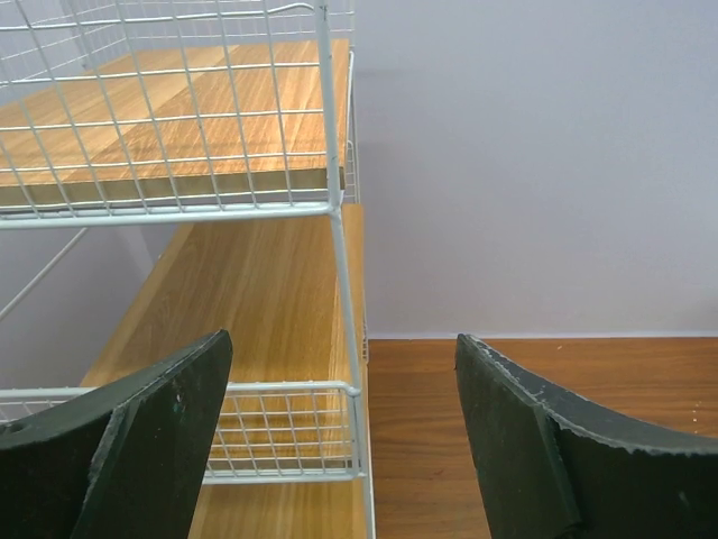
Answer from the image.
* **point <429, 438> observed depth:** 52.3 centimeters
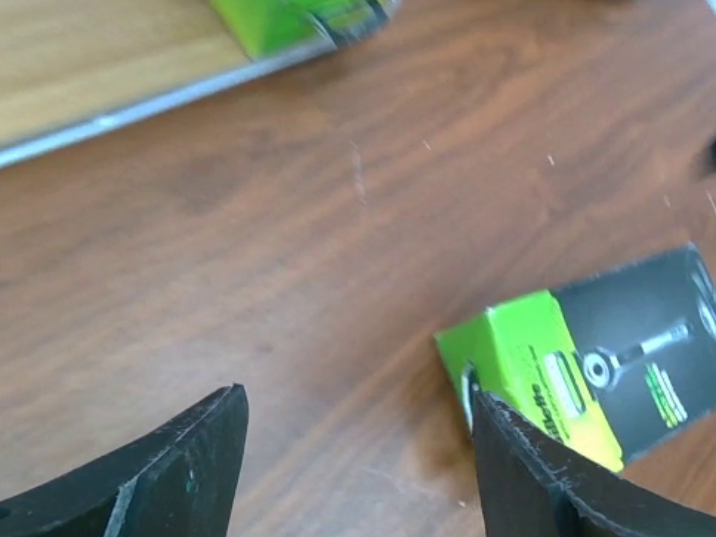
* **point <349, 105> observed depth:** 36.2 centimeters
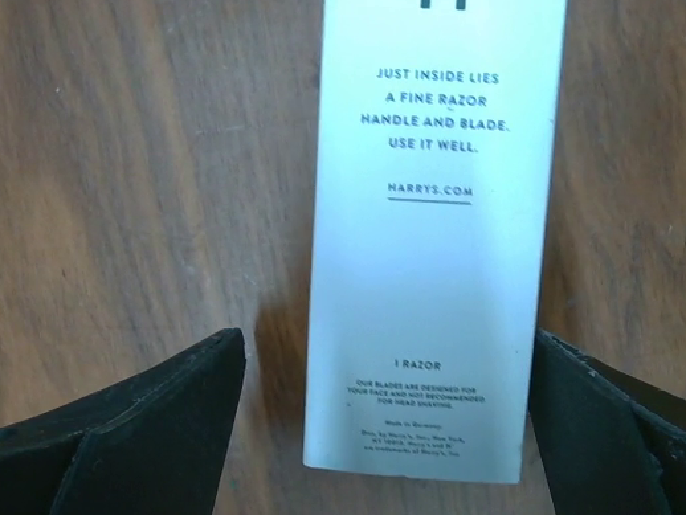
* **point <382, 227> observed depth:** 12.4 centimeters
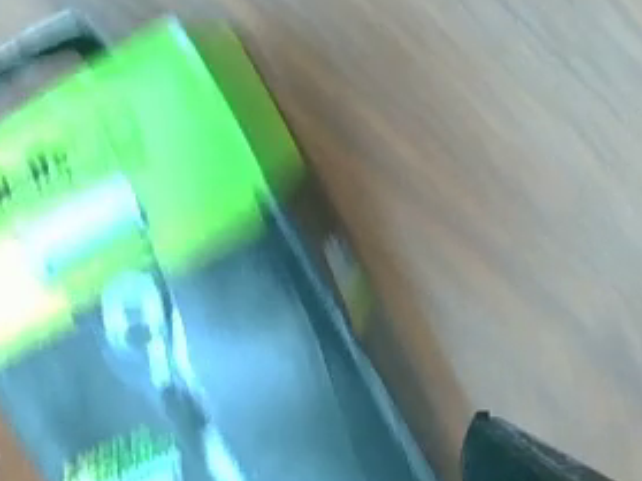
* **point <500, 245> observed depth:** 27.7 centimeters
